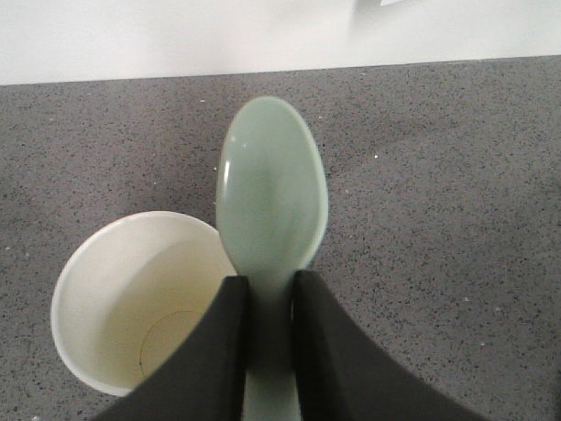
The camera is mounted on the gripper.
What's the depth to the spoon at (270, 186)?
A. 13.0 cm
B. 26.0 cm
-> A
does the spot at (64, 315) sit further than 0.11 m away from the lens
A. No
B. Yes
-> B
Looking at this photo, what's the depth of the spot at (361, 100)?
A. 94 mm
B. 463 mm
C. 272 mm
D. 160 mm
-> B
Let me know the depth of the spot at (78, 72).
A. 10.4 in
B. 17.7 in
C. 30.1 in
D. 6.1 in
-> B
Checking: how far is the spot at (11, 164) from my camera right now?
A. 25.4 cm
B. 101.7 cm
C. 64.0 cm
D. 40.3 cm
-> D
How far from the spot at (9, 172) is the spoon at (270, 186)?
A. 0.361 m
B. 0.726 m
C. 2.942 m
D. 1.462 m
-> A
